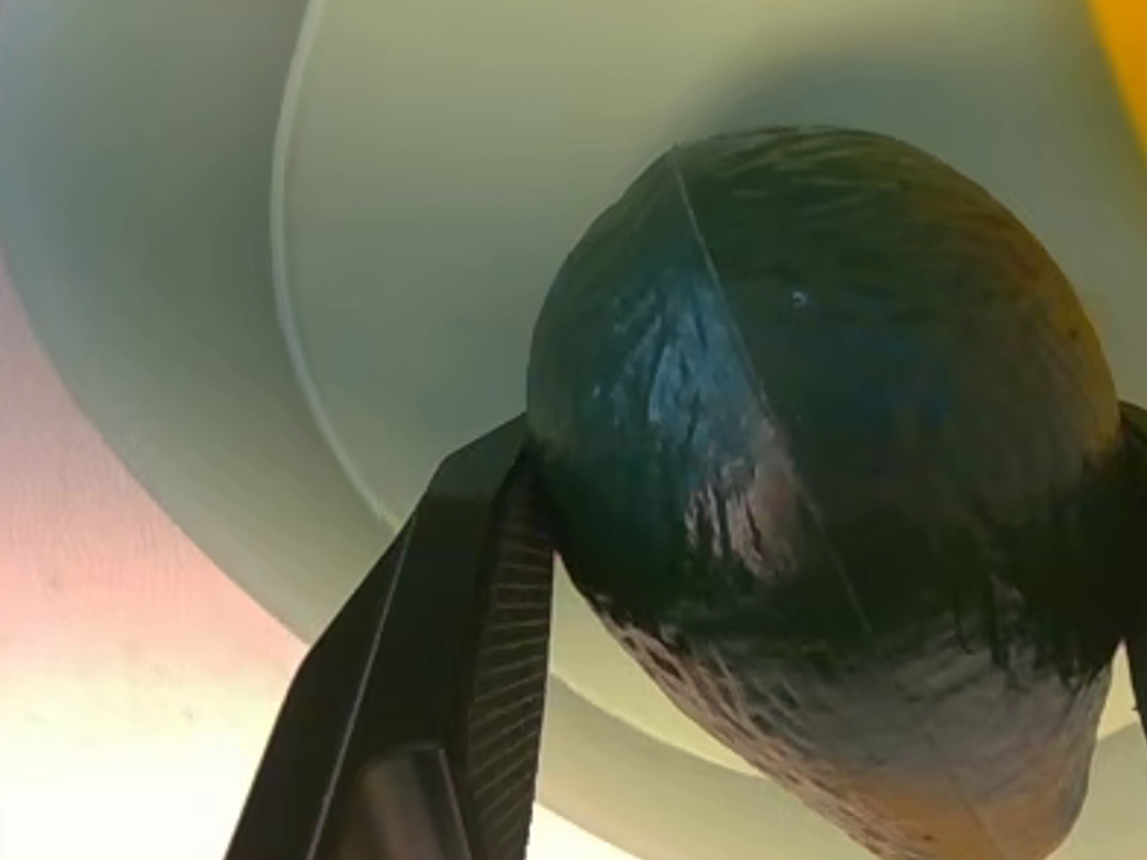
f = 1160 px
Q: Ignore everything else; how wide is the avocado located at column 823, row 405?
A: Approximately 0.070 m
